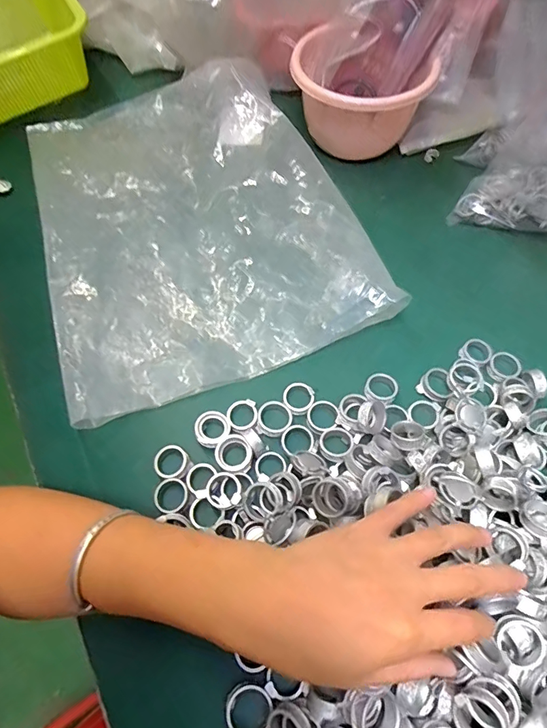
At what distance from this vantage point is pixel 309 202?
1.390 ft

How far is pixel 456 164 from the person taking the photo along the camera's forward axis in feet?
1.64

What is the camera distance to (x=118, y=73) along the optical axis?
55.1 cm

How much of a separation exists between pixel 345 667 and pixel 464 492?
5.16 inches

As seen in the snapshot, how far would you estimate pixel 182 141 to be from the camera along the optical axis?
0.49 metres

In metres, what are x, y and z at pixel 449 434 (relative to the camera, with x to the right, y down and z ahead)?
(0.135, 0.055, 0.338)

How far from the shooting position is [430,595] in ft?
0.73

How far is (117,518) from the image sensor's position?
0.27 meters

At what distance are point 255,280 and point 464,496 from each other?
0.821 feet

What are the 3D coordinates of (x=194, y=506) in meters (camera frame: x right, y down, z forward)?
(-0.057, 0.104, 0.319)

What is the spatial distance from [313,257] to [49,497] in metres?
0.28

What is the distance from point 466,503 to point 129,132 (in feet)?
1.67

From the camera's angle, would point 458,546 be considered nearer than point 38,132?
Yes

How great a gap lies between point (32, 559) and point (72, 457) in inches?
3.99

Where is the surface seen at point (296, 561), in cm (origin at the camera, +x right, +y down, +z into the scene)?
(1.2, 10.4, 23.1)

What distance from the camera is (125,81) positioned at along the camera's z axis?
555 millimetres

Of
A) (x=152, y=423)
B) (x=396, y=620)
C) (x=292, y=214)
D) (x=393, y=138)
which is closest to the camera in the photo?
(x=396, y=620)

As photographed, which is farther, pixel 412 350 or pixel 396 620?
pixel 412 350

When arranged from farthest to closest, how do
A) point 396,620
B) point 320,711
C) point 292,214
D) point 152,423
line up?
point 292,214
point 152,423
point 320,711
point 396,620

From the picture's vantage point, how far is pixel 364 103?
1.384 feet

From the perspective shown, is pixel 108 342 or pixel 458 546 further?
pixel 108 342

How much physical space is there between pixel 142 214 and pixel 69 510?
0.999 ft

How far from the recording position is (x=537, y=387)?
346 millimetres
